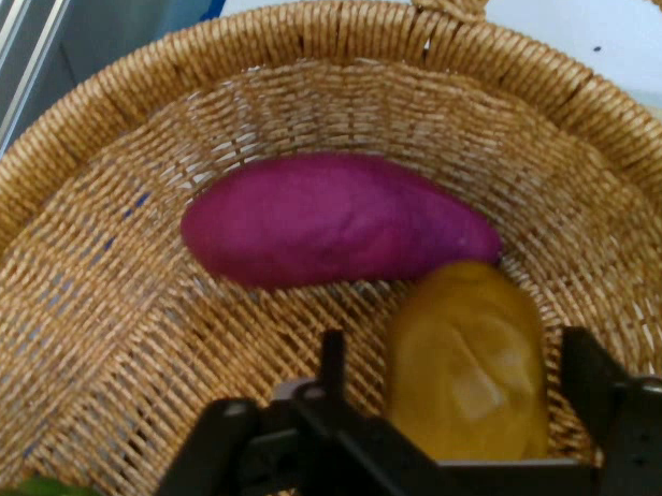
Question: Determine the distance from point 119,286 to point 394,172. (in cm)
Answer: Approximately 12 cm

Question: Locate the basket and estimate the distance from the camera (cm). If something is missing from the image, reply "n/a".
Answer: 118,311, 27 cm

